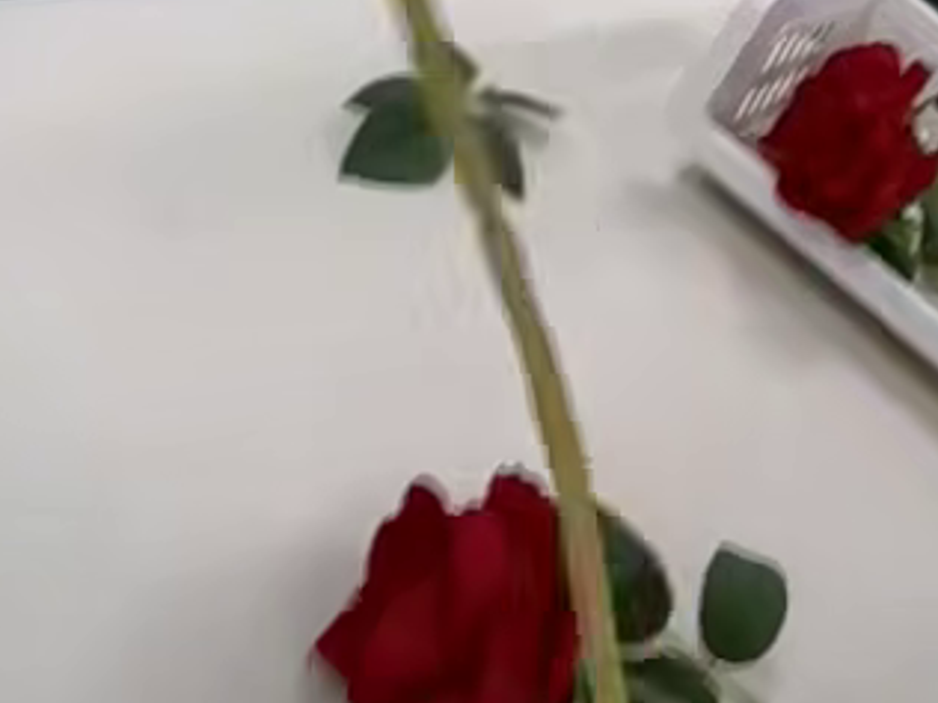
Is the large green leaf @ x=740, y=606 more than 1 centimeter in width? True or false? True
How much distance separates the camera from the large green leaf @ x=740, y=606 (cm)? 39.5
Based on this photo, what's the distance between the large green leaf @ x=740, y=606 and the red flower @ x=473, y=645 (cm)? 11.7
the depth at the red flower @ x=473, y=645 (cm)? 30.9
